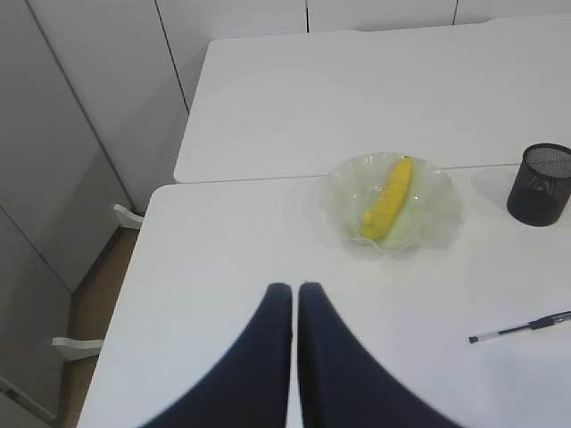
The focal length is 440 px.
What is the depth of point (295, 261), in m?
0.683
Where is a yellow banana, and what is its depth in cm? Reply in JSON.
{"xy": [379, 218], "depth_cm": 67.1}
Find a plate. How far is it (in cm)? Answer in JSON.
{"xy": [429, 218], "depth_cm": 71.4}
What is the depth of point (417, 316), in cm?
60.2
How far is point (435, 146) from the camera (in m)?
0.850
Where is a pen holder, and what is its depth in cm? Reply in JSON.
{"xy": [538, 198], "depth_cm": 66.0}
